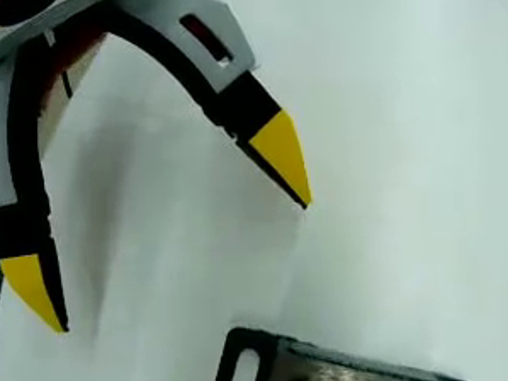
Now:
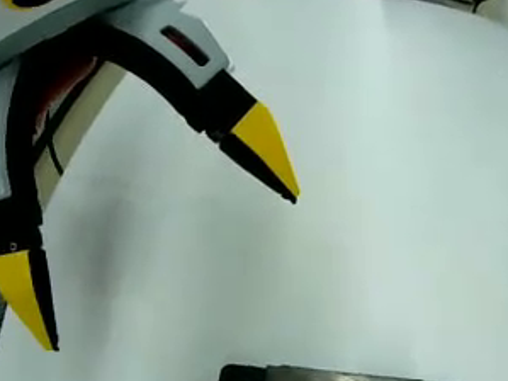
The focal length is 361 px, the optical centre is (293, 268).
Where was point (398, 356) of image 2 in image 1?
[414, 340]
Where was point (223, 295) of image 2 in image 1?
[238, 249]
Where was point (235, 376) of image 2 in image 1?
[242, 340]
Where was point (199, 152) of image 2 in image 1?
hidden
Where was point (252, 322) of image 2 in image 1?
[266, 283]
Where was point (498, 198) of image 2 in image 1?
out of view
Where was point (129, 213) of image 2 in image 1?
[143, 145]
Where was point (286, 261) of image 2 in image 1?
[310, 218]
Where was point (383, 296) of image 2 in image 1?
[409, 272]
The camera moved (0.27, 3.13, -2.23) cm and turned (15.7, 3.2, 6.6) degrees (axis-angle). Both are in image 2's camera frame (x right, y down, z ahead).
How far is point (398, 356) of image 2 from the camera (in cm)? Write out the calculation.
In image 1: (414, 340)
Lens distortion: too large to triangulate
Depth ~ 19.6 cm
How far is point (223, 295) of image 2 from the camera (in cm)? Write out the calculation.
In image 1: (238, 249)
Lens distortion: small
Corrected for the turn = (238, 249) rotated by (-15.7, -3.2, -6.6) degrees = (219, 357)
Parallax in y = 357 - 295 = 62 px
Pixels from centre = 357 - 268 = 89 px
Depth = (focal length * move down - pixels from centre * move ahead) / parallax = (361 * 3.13 - 89 * (-2.23)) / 62 = (1129.93 - (-198.47)) / 62 = 1328.4 / 62 = 21.4 cm
